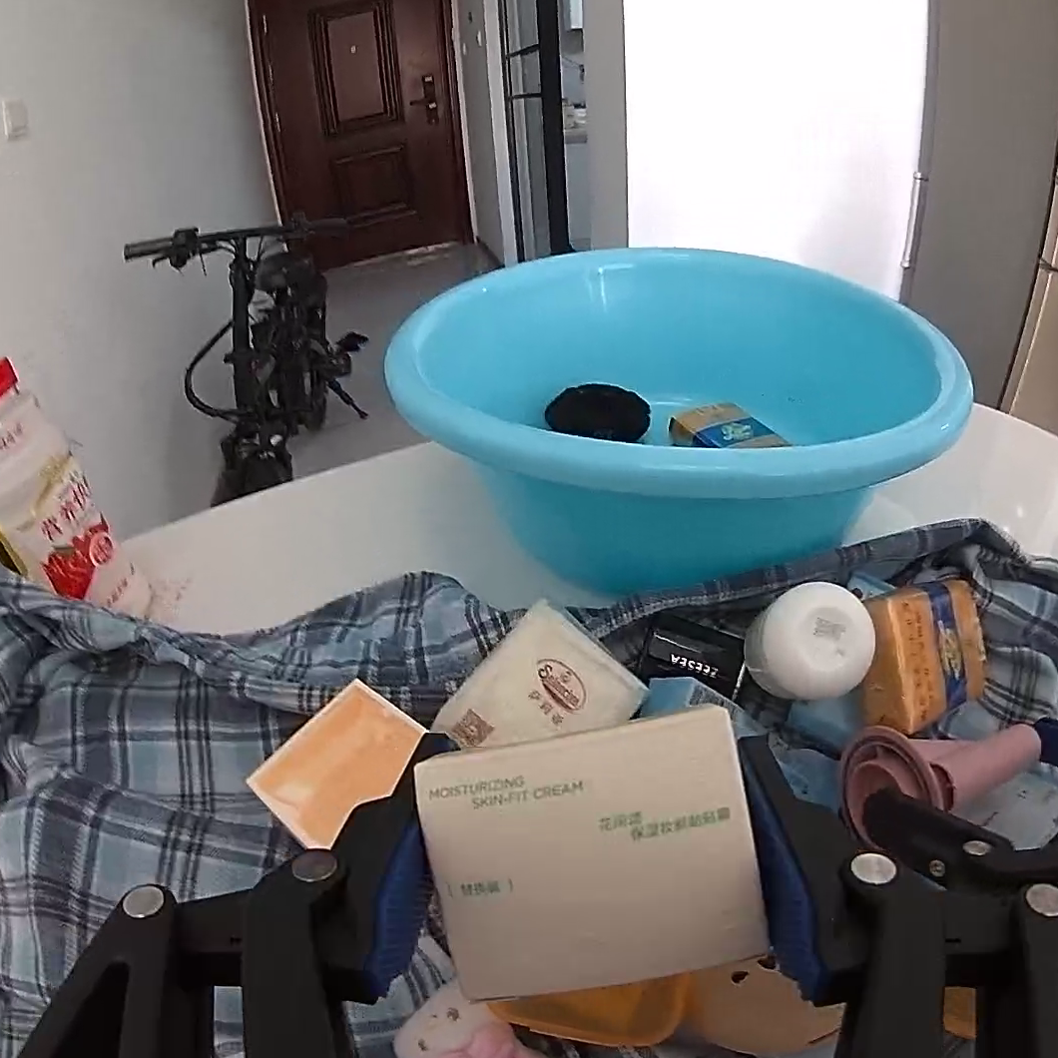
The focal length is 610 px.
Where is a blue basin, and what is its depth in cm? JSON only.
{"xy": [680, 404], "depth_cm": 43.5}
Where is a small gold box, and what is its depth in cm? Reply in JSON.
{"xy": [725, 428], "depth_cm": 38.6}
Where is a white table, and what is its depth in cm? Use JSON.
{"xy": [1043, 474], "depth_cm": 40.3}
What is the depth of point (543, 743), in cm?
9.1
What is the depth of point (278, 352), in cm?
137.5
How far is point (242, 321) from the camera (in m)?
1.004
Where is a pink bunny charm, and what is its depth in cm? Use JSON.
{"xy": [474, 1054], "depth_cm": 14.7}
